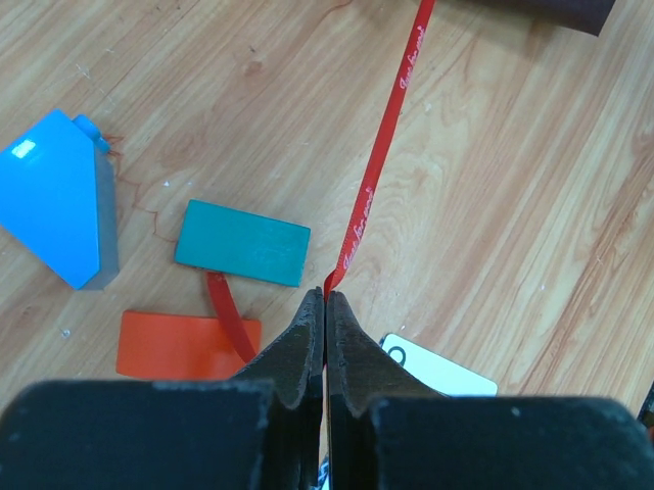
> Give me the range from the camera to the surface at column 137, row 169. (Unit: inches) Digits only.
7.1
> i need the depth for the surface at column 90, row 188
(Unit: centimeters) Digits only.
14.5
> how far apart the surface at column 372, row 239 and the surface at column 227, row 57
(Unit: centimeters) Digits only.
10.2
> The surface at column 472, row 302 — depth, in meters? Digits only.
0.211
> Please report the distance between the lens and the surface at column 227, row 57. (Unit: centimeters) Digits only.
19.3
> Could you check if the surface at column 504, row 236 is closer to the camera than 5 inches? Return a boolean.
False
